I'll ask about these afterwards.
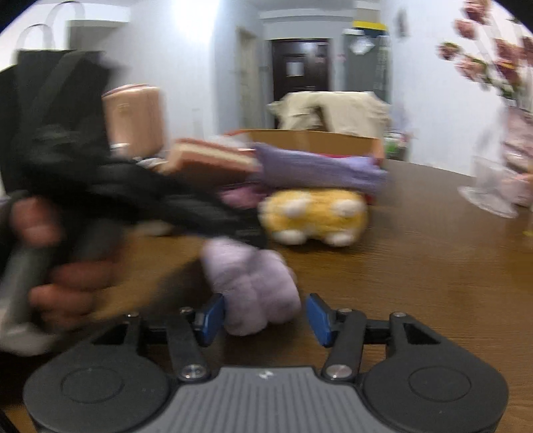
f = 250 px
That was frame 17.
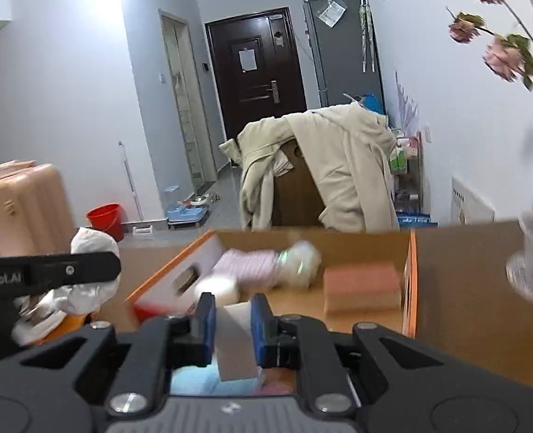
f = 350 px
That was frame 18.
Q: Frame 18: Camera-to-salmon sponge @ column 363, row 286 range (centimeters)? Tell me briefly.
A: Somewhere near 42.8 cm.
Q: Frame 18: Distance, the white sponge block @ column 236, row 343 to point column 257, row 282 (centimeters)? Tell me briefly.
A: Best guess: 36.1 cm.
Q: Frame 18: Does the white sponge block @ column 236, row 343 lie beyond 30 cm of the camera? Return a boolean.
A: false
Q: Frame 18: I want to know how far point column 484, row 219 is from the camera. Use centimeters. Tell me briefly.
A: The camera is 105.5 cm from point column 484, row 219.
